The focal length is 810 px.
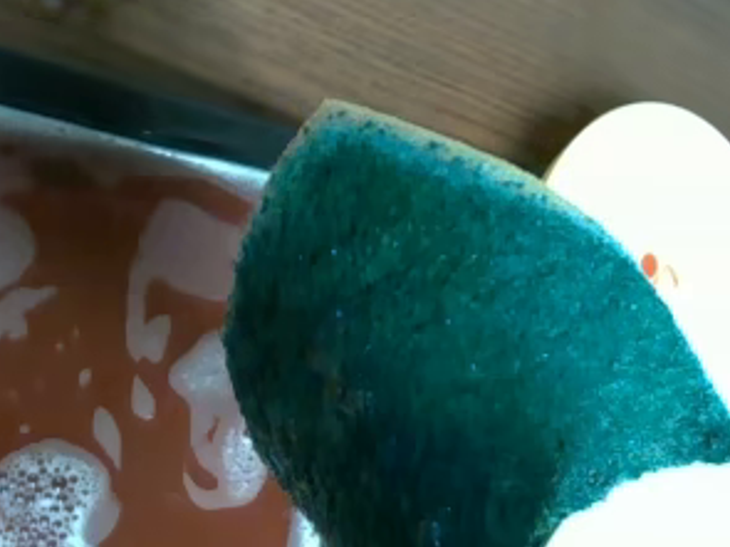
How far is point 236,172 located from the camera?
0.32 m

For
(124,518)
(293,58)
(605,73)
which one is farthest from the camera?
(605,73)

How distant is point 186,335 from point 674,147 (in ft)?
0.87

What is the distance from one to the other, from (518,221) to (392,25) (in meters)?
0.33

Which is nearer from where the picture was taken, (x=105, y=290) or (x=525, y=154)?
(x=105, y=290)

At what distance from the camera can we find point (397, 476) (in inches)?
2.84

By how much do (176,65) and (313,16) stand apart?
0.07 m

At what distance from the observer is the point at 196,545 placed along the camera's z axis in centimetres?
28.6

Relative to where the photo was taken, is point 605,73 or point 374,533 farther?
point 605,73

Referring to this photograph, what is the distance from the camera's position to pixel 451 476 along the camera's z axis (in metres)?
0.07

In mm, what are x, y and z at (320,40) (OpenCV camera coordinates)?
(-19, -103, 363)

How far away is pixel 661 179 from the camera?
413 mm

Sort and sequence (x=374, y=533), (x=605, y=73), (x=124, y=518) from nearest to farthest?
(x=374, y=533)
(x=124, y=518)
(x=605, y=73)

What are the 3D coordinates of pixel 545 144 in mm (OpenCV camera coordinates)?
(95, -67, 419)

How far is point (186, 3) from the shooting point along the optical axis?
0.34 metres

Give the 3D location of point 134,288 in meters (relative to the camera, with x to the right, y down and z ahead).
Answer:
(-0.082, 0.006, 0.295)

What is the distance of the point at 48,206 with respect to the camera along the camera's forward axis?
286 millimetres

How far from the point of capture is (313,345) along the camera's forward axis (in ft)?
0.26

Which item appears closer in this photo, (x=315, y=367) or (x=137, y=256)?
(x=315, y=367)

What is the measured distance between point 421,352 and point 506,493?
0.01m

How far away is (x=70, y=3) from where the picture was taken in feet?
1.03
